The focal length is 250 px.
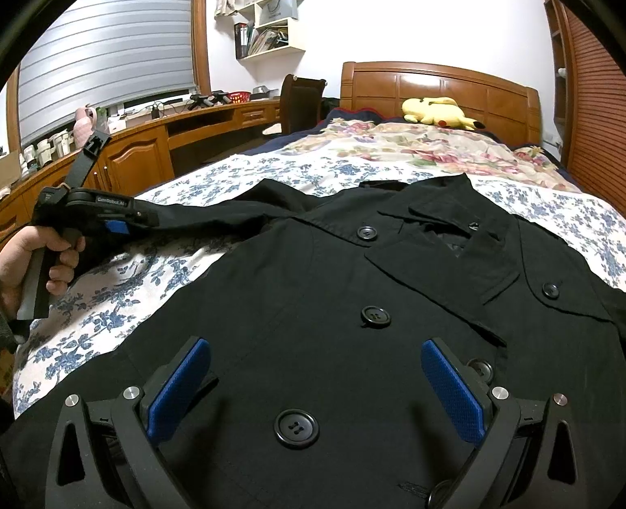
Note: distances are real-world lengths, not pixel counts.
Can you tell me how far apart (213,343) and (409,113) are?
5.199 ft

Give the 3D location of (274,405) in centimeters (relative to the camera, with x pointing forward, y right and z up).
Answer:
(11.9, -2.2, -8.3)

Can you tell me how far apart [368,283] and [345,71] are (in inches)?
75.33

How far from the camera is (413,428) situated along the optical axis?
0.338ft

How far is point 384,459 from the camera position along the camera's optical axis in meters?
0.089

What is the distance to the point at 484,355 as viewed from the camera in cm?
13.8

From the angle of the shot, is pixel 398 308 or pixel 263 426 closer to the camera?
pixel 263 426

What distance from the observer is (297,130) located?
1267mm

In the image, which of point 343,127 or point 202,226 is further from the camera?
point 343,127

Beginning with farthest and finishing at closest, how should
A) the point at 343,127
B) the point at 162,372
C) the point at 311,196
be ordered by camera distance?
the point at 343,127 → the point at 311,196 → the point at 162,372

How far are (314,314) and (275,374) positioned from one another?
0.058m

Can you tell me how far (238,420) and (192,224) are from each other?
234mm

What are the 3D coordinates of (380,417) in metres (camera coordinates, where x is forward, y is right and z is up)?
(0.112, 0.037, -0.088)

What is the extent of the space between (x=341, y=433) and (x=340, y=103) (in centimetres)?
192.2

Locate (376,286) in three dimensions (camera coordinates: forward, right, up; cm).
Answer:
(21.2, 5.5, -2.8)

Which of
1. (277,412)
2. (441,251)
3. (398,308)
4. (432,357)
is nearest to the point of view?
(432,357)

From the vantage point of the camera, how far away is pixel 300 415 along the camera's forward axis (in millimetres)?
114

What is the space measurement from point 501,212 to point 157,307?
45.7cm

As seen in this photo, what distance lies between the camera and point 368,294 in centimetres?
20.4

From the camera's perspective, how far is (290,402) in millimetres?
123

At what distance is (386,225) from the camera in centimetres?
30.0

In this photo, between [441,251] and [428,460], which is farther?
[441,251]

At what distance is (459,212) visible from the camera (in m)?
0.306
